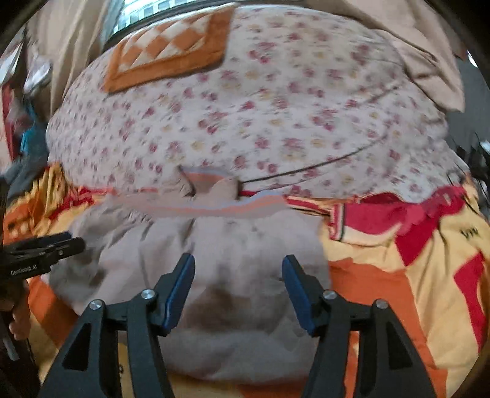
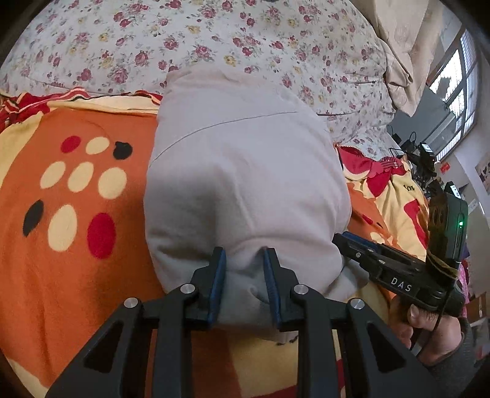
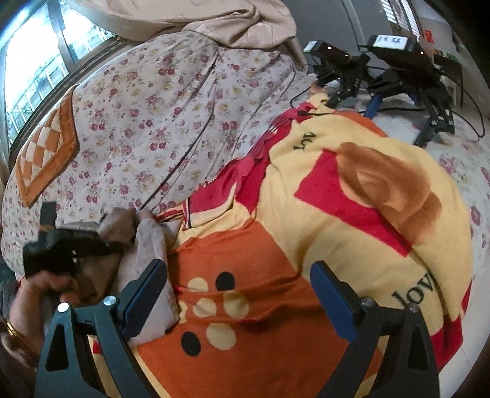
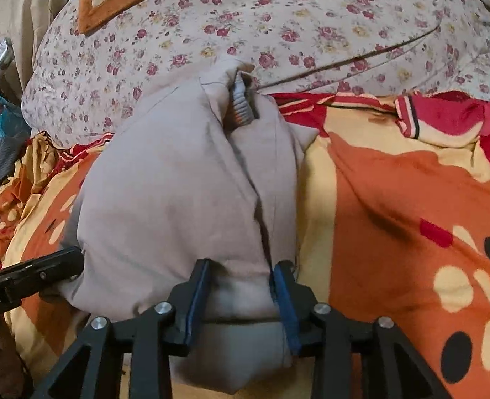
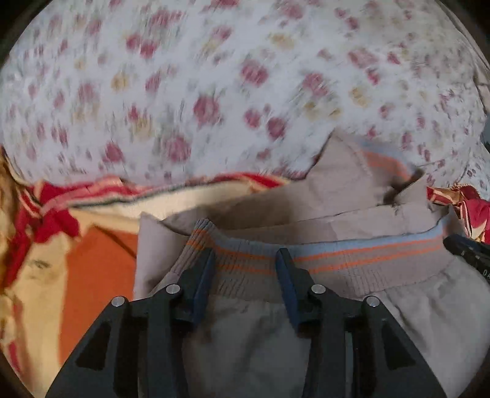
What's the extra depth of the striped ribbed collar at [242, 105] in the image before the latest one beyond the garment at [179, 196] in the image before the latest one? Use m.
0.027 m

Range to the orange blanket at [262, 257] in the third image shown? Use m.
0.247 m

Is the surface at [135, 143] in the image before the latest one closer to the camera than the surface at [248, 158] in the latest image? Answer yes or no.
yes

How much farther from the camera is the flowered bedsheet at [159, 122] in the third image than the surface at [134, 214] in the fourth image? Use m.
0.344 m

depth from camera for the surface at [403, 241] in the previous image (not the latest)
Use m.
0.113 m

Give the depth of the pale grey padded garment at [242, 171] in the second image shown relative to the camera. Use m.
0.129 m

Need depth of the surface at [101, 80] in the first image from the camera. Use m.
0.394 m

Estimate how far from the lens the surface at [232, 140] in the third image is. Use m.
0.464 m

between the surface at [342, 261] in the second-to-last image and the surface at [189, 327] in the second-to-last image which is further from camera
the surface at [342, 261] in the second-to-last image

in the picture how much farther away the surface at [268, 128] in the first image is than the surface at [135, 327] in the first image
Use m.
0.318 m

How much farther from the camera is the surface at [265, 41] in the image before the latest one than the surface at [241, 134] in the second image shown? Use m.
0.139 m

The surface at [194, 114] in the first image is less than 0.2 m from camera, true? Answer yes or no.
no

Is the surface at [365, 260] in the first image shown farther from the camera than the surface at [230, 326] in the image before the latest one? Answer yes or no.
yes

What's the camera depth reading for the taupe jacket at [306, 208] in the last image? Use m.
0.150 m

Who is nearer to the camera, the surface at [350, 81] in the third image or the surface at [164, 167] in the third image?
the surface at [350, 81] in the third image

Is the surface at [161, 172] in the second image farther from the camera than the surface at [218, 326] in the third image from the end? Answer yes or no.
no

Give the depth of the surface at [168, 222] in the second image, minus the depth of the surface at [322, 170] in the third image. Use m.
-0.102 m

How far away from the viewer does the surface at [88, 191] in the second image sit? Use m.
0.120 m

